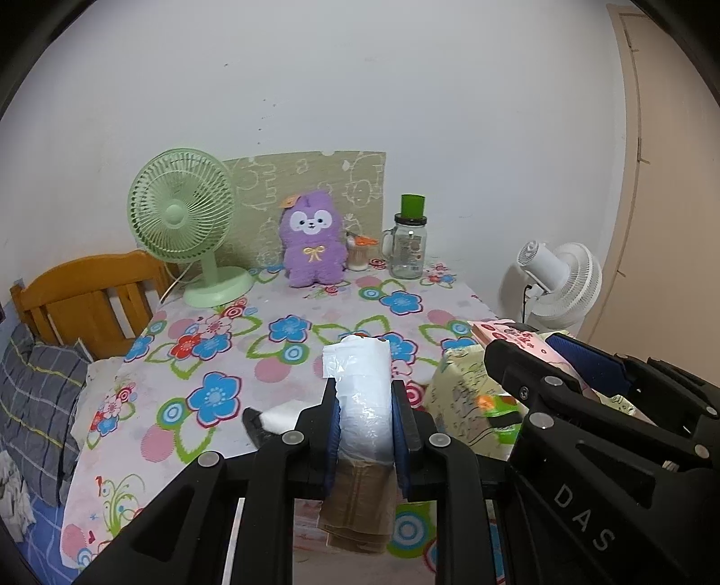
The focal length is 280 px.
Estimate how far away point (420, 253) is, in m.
0.594
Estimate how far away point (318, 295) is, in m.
0.556
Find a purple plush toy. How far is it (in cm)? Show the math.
Position in the image: (311, 226)
Edges: (283, 243), (338, 235)
Size in pixels = sqrt((338 - 283)^2 + (243 - 235)^2) = 56 px
Physical size ≈ 12.2 cm
Depth = focal length * physical size / size in pixels = 280 * 12.2 / 56 = 61.0 cm
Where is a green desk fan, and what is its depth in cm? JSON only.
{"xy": [181, 202], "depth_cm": 35.6}
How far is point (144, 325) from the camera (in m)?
0.647
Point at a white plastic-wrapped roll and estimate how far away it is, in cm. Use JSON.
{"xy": [358, 362], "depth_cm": 11.3}
